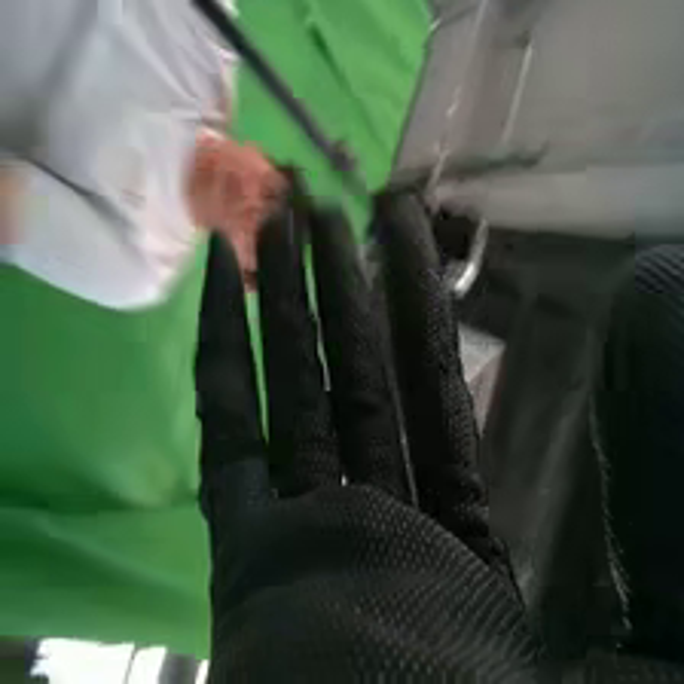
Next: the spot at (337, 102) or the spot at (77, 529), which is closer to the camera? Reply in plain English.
That's the spot at (77, 529).
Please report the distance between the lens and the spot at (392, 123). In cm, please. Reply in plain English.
164.1 centimetres.
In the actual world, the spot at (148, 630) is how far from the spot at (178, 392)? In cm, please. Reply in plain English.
They're about 53.1 centimetres apart.
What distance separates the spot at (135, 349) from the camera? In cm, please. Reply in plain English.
Roughly 107.3 centimetres from the viewpoint.
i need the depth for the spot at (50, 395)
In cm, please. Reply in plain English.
Its depth is about 99.8 centimetres.
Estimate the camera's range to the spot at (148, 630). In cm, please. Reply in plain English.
Depth: 124.1 centimetres.
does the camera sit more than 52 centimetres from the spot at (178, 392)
yes
